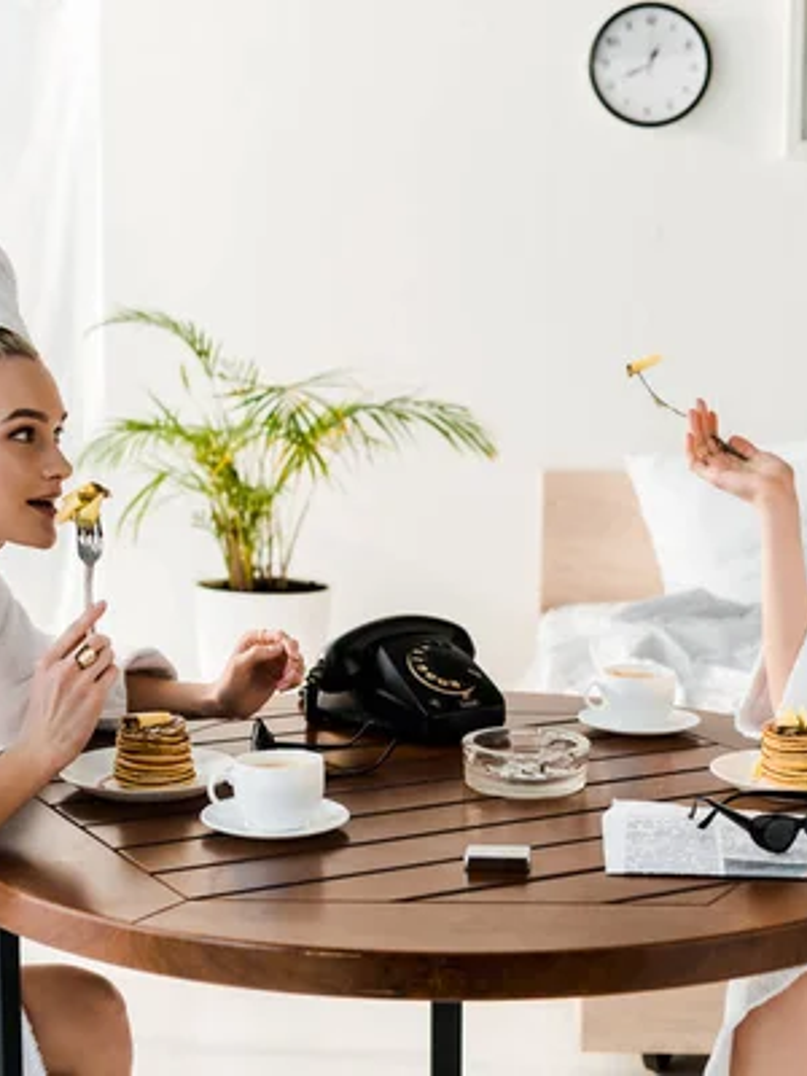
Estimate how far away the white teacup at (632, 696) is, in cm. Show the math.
Opposite edges: (587, 695), (677, 694)
Actual size ≈ 10.3 cm
Apparent size = √((677 − 587)² + (695 − 694)²) = 90 px
Focal length ≈ 1810 px
Depth = focal length × actual size ÷ apparent size = 1810 × 10.3 ÷ 90 = 207.1 cm
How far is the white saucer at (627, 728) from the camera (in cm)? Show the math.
Opposite edges: (578, 721), (700, 721)
Actual size ≈ 14.0 cm
Apparent size = 700 − 578 = 122 px
Depth = focal length × actual size ÷ apparent size = 1810 × 14.0 ÷ 122 = 207.7 cm
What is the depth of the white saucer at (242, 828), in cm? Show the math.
Opposite edges: (199, 820), (350, 818)
Actual size ≈ 13.6 cm
Apparent size = √((350 − 199)² + (820 − 818)²) = 151 px
Depth = focal length × actual size ÷ apparent size = 1810 × 13.6 ÷ 151 = 163.0 cm
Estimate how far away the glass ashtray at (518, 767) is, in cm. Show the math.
Opposite edges: (462, 762), (588, 762)
Actual size ≈ 12.6 cm
Apparent size = 588 − 462 = 126 px
Depth = focal length × actual size ÷ apparent size = 1810 × 12.6 ÷ 126 = 181.0 cm
